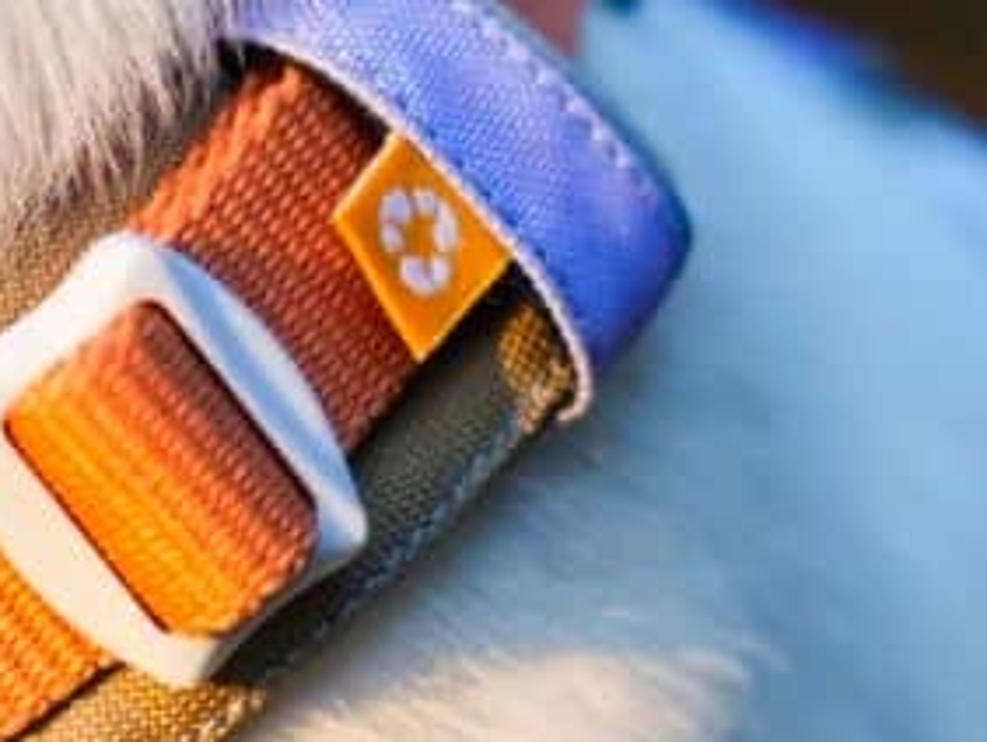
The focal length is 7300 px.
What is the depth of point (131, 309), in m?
0.551
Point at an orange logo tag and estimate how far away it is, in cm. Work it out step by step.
Pixel: (418, 246)
Endpoints: (383, 155), (453, 334)
Apparent size = √((453 − 383)² + (334 − 155)²) = 192 px
True size ≈ 1.5 cm
Distance = focal length × true size / apparent size = 7300 × 1.5 / 192 = 57.0 cm
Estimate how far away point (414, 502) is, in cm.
57.4
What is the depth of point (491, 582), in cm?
58.5
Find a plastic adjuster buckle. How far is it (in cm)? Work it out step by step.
Pixel: (40, 505)
Endpoints: (47, 295), (250, 631)
Apparent size = √((250 − 47)² + (631 − 295)²) = 393 px
True size ≈ 3.0 cm
Distance = focal length × true size / apparent size = 7300 × 3.0 / 393 = 55.7 cm
